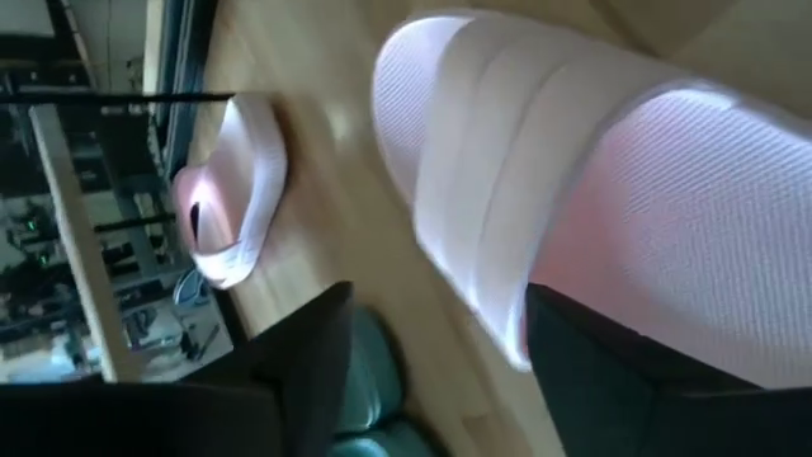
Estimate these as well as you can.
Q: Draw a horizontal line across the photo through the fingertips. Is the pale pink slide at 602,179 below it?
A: no
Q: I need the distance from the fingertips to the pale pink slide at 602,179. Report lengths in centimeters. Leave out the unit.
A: 7.2
